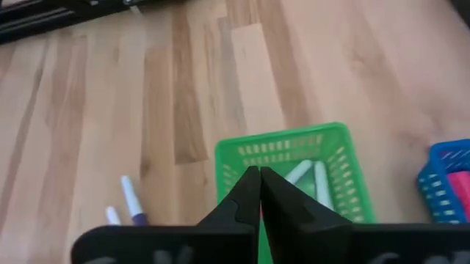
Sideways, where's the purple-capped marker @ (137, 215) compared to the fingertips? A rough figure will do.
113 mm to the left
Sideways, where's the green tray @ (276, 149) compared to the fingertips? A rough figure will do.
27 mm to the right
Sideways, where's the white-bodied marker @ (304, 166) compared to the fingertips? A rough figure will do.
57 mm to the right
